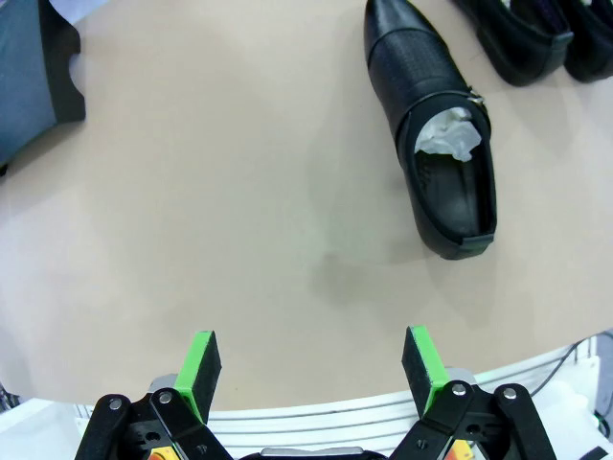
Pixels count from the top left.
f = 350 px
Locate the table and estimate the distance from the camera (millimeters).
Answer:
[239, 192], 357 mm
